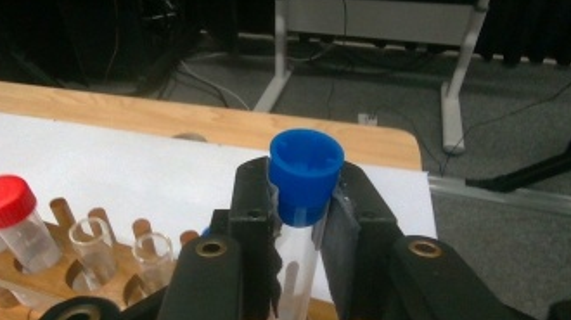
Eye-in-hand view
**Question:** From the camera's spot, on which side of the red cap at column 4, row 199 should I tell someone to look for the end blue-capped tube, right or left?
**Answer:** Right

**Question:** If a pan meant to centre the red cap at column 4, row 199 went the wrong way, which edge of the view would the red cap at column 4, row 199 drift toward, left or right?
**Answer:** Left

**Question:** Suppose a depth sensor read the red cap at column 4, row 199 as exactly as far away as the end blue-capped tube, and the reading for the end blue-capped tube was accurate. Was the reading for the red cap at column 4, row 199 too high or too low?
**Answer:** Too low

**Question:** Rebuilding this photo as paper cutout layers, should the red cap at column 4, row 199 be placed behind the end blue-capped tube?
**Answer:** Yes

